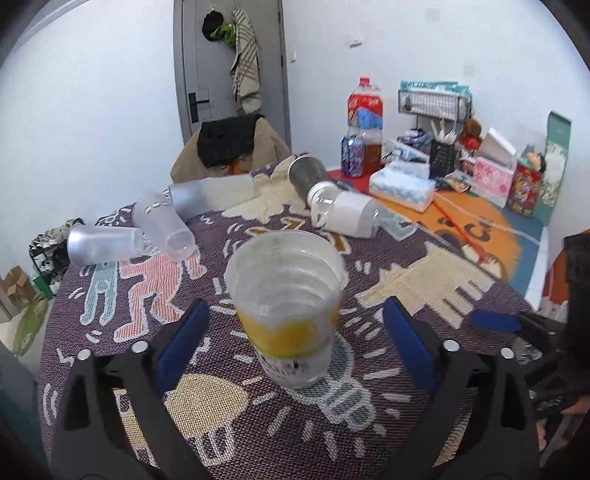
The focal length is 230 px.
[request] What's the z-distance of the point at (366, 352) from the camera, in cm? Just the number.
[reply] 19.5
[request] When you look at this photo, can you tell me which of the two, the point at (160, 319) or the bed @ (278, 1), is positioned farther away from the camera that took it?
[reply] No bed visible
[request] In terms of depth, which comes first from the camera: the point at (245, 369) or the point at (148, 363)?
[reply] point at (148, 363)
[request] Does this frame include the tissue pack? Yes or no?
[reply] Yes
